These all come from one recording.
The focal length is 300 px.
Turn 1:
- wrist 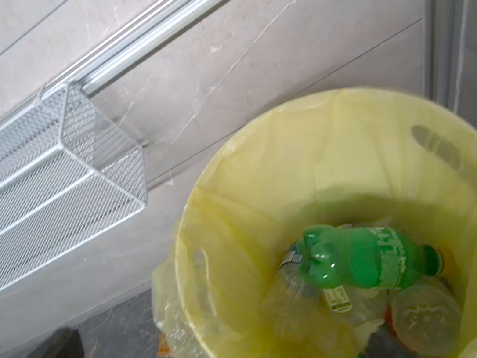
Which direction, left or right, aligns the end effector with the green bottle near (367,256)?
Right
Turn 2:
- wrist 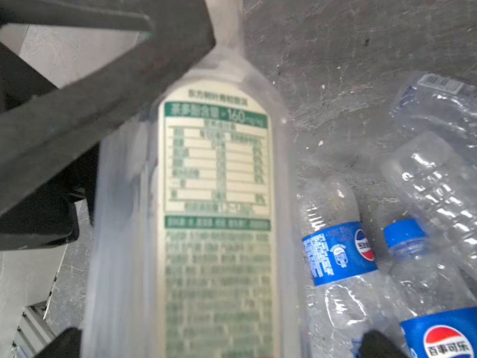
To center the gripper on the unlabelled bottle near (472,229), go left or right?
Right
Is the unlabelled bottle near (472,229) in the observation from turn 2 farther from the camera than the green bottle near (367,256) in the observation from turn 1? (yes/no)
No
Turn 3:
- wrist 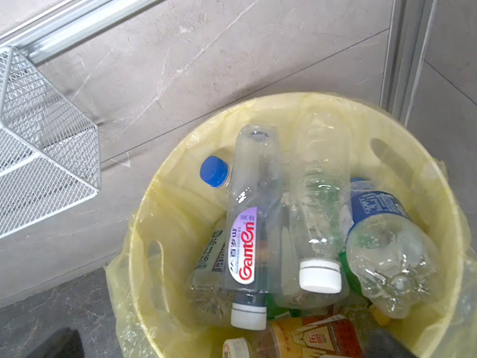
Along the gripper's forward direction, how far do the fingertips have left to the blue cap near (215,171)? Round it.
About 0.24 meters
